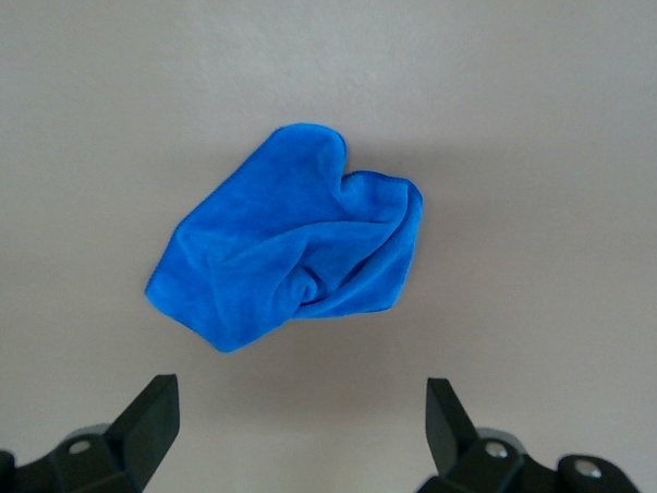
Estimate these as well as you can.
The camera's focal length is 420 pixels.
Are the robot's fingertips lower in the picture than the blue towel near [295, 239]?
yep
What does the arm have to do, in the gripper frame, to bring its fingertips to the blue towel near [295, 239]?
left 2.4 centimetres, up 2.4 centimetres, forward 25.3 centimetres
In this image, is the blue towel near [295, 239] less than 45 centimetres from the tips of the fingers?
yep
